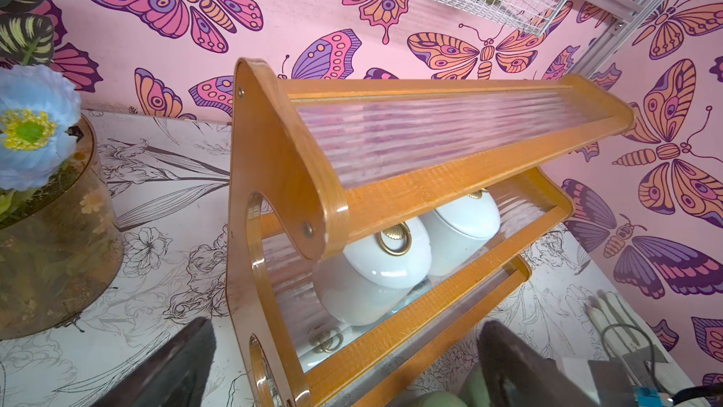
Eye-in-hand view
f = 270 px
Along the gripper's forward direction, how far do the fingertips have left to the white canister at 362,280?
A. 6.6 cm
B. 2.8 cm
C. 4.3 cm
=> A
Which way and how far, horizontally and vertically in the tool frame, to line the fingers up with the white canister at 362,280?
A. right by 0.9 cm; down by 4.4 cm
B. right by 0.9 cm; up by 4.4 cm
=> A
